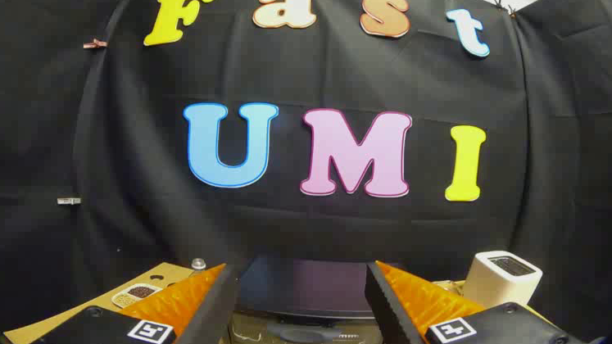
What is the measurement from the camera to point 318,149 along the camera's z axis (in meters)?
0.849

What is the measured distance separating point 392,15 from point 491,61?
0.482m

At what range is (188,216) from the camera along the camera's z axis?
0.834m

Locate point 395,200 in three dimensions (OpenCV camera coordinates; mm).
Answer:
(293, 109, 845)

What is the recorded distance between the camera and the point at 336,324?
323 mm

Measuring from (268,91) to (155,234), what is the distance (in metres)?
0.702

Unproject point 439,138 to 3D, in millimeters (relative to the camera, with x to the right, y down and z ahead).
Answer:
(464, -126, 844)

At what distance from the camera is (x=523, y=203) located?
82.8 cm

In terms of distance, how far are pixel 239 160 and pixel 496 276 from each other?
0.828 meters

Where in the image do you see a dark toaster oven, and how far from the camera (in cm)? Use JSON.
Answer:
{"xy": [302, 320], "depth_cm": 33.0}

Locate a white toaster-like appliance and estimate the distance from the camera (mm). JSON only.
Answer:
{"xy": [503, 277], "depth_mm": 430}

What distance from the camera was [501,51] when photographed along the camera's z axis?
32.83 inches

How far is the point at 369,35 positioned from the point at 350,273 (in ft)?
2.926

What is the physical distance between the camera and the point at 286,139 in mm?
848

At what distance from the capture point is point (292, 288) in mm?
421

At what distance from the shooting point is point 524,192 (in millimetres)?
828
